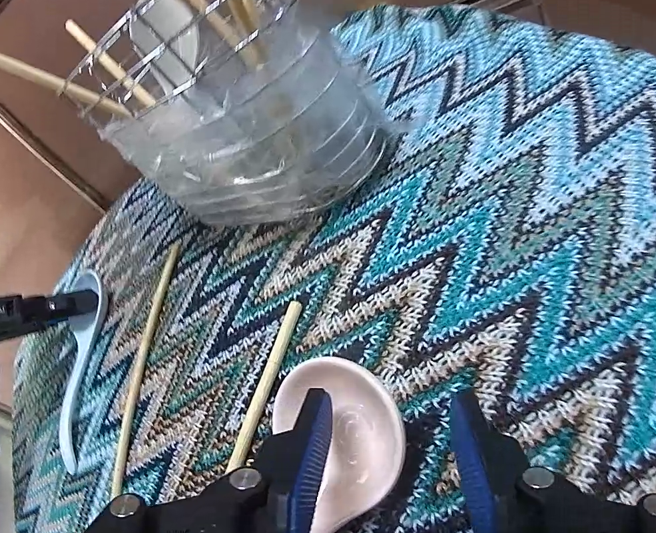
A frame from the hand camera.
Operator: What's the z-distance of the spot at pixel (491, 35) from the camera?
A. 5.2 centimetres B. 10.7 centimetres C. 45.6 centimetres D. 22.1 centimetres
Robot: D.
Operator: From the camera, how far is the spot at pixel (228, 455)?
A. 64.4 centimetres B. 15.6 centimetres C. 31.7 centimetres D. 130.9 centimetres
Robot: B.
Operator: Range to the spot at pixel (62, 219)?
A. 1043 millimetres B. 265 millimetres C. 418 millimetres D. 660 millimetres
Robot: C.
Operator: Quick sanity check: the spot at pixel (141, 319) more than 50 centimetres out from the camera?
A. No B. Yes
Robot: A.
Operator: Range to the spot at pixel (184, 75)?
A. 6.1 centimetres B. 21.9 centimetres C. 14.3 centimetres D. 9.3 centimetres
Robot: C.
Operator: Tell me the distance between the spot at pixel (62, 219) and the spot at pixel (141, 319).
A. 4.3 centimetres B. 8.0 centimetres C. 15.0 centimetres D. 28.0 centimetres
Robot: D.
